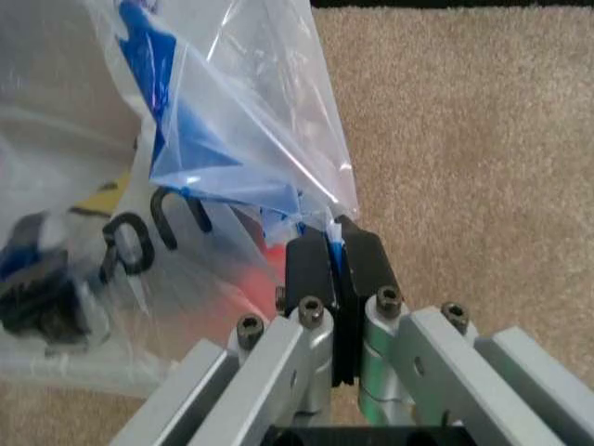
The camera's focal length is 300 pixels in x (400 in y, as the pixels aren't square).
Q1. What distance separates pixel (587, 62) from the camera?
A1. 0.374 m

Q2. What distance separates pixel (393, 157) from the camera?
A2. 0.401 m

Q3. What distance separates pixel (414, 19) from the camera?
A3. 0.447 m

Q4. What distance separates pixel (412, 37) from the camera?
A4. 0.441 m

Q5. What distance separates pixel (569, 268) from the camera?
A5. 0.322 m

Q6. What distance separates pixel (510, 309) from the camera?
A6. 0.325 m

